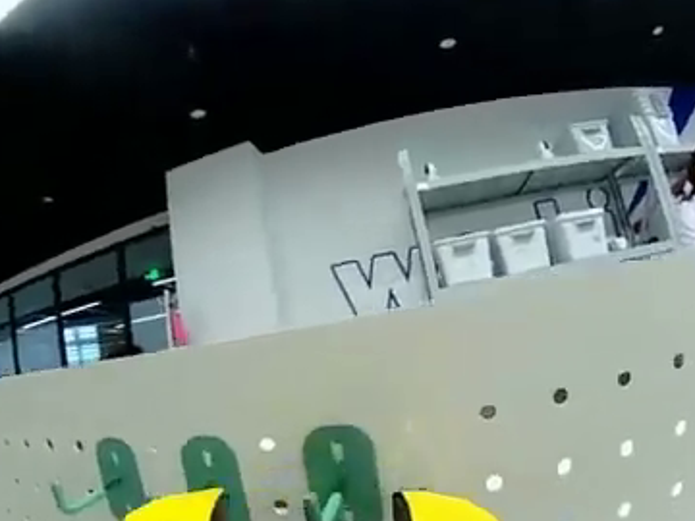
The camera is separated from point (603, 359) by 0.12 m.
Point (87, 257) and point (603, 359) sit about 4.25 m from each other.
Out of point (369, 356) and point (566, 147), the one further from the camera is point (566, 147).
Between point (414, 139) and point (87, 257), the one that lies farther from the camera is point (87, 257).
